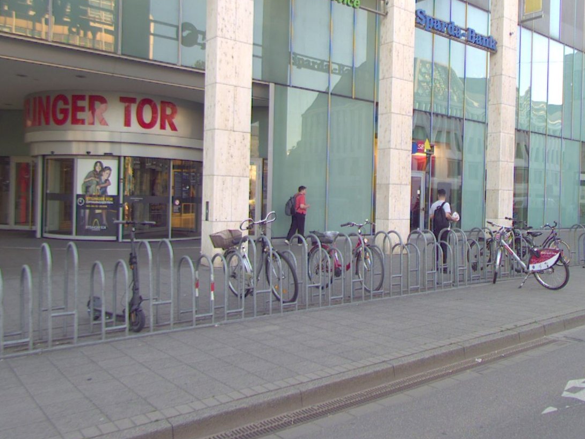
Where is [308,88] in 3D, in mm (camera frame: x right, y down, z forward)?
(521, -3886, 16314)

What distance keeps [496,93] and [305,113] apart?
633 cm

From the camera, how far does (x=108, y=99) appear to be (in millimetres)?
15296

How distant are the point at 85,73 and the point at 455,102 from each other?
1337 centimetres

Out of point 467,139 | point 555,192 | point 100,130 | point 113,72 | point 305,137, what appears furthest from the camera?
point 555,192

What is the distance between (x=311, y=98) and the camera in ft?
53.8

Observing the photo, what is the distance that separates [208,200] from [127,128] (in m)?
5.53

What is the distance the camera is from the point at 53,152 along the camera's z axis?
15.9m

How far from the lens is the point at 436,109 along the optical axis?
777 inches

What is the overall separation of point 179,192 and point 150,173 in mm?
3539

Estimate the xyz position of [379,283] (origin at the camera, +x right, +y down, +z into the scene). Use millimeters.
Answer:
(1549, 1087, 9353)

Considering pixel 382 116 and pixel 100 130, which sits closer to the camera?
pixel 382 116

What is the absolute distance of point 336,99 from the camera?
55.7 ft

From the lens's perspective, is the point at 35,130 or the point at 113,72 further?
the point at 35,130

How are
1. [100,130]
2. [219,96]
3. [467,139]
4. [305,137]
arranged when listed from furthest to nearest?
[467,139], [305,137], [100,130], [219,96]

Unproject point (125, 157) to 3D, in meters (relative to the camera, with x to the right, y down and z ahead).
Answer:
(-4.80, -1.76, 15.92)

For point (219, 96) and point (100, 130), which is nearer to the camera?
point (219, 96)

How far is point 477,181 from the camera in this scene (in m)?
21.4

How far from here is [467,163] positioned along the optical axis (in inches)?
823

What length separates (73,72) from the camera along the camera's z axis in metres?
13.4

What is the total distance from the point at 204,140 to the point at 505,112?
34.6 ft

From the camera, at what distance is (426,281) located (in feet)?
30.6

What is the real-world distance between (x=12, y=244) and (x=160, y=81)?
17.8 feet
